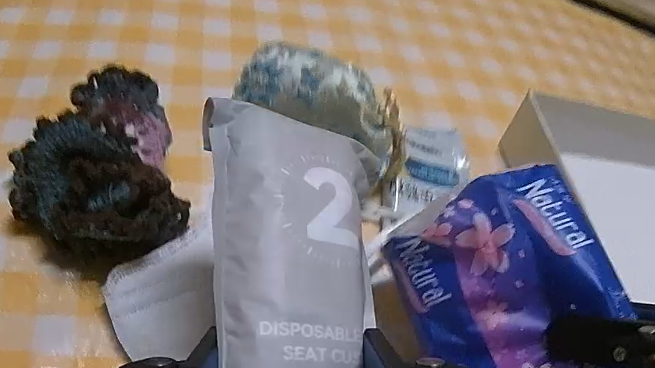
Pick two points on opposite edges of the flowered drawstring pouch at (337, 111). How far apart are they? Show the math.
Actual size ~ 9.9 cm
Edge pixels: (253, 55), (402, 154)
Size in the image = sqrt((402 - 253)**2 + (154 - 55)**2) = 179 px
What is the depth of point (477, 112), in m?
0.369
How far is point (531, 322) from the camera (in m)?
0.184
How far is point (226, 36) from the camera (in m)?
0.353
